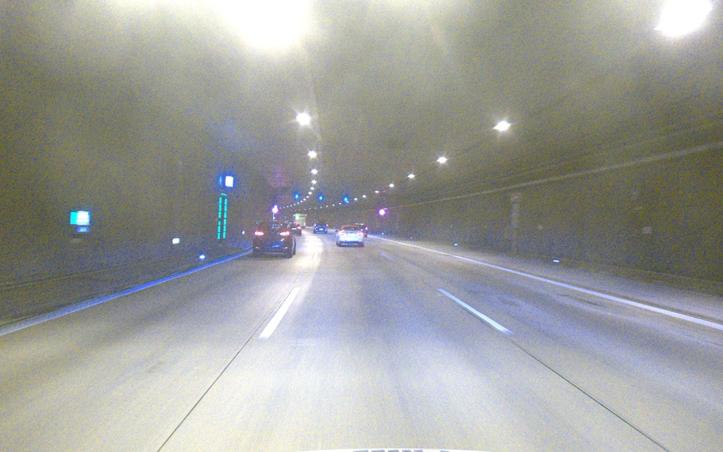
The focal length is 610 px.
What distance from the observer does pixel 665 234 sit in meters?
18.6

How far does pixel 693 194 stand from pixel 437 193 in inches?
1478

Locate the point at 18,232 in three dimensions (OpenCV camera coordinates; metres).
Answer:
(-6.61, 0.12, 11.94)

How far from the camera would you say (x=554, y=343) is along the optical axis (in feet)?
26.7

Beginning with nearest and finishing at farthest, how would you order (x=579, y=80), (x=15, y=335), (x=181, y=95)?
1. (x=15, y=335)
2. (x=579, y=80)
3. (x=181, y=95)

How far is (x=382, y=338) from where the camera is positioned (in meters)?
8.38

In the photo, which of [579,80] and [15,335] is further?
[579,80]

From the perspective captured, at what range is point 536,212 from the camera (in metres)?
30.8

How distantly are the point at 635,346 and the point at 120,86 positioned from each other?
14156 mm

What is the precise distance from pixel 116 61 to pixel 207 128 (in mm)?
10507

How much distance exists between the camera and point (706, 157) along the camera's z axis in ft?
54.7

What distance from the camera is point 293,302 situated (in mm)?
12189

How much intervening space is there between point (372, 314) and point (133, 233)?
420 inches

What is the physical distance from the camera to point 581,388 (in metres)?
5.87

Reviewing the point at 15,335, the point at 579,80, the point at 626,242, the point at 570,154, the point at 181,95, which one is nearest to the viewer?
the point at 15,335

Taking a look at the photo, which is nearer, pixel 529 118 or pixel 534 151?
pixel 529 118

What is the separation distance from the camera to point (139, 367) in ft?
21.7

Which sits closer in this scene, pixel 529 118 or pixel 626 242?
pixel 529 118

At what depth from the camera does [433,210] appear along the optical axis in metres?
57.7

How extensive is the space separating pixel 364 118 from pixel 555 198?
36.6ft

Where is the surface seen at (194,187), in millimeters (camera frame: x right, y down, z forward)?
(-7131, -1558, 26248)

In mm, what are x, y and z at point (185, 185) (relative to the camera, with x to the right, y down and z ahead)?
(-7021, -1551, 24556)

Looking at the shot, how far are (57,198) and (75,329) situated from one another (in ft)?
18.3
